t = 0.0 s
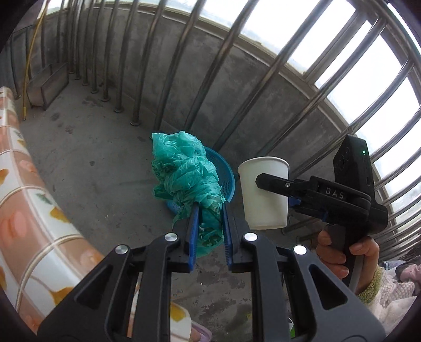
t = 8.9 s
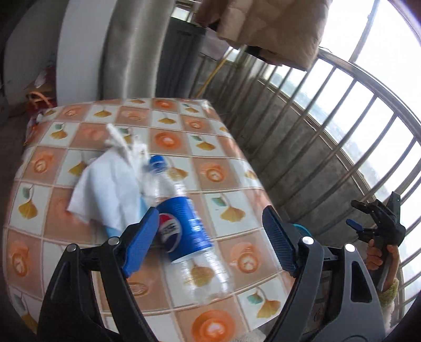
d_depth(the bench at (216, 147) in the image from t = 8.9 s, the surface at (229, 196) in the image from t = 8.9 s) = 11.4 centimetres
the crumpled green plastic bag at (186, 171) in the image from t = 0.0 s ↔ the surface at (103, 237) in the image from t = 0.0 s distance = 60.5 centimetres
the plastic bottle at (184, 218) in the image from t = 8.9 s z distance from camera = 20.1 centimetres
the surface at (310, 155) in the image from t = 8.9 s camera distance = 91.3 centimetres
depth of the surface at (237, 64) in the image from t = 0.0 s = 52.0 centimetres
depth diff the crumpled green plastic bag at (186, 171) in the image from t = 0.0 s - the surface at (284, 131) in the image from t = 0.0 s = -46.3 centimetres
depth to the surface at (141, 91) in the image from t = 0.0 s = 74.9 centimetres
